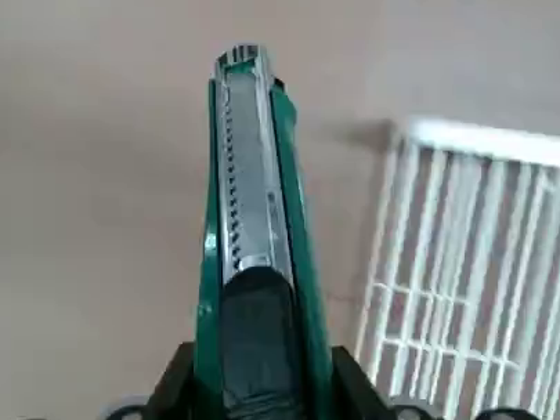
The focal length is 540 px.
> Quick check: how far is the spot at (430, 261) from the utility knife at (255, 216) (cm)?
39.3 cm
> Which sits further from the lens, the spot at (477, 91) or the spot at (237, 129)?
the spot at (477, 91)
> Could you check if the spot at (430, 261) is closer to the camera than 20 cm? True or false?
false
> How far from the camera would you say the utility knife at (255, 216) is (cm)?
14.3 cm
